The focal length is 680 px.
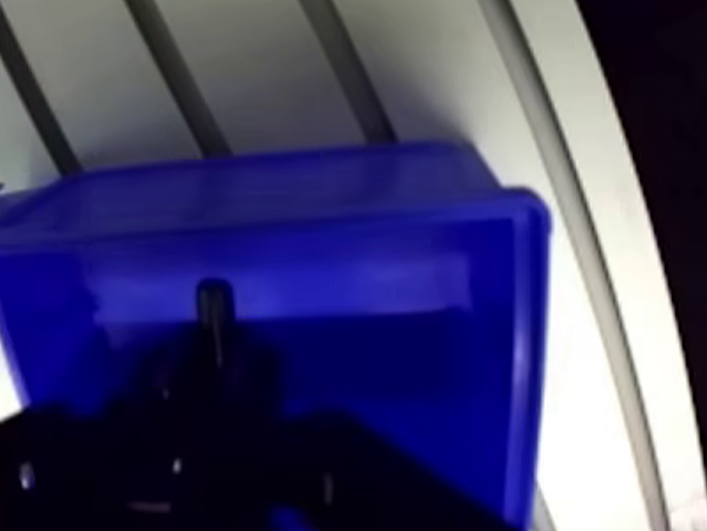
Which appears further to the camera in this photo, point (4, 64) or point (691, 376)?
point (691, 376)

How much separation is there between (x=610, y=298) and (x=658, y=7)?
1019 mm

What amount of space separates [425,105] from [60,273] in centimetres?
13.3

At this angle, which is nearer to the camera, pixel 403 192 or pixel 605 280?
pixel 403 192

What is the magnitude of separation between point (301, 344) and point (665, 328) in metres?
0.13

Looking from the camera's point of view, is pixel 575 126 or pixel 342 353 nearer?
pixel 575 126

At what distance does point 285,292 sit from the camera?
0.745ft

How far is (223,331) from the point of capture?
0.545ft

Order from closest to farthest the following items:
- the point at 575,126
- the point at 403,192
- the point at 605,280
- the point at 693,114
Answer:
1. the point at 403,192
2. the point at 575,126
3. the point at 605,280
4. the point at 693,114

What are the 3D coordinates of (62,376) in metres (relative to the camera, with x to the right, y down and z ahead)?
(-0.102, 0.038, 0.221)

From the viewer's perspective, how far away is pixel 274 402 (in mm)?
144

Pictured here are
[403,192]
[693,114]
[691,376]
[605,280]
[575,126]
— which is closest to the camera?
[403,192]

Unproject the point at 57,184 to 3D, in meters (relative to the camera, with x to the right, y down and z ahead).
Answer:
(-0.093, -0.026, 0.199)

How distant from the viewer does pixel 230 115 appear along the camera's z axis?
20.8cm

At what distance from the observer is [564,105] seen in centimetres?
20.2

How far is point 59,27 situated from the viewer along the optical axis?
0.653ft

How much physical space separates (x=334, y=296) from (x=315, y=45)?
8.2cm

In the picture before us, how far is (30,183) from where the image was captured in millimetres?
220

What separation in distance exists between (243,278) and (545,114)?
113mm

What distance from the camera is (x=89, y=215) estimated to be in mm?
161

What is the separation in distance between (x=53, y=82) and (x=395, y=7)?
0.11 m

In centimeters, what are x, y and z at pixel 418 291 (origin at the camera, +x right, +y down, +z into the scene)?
(2.1, 0.8, 22.4)

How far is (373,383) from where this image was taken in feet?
0.77
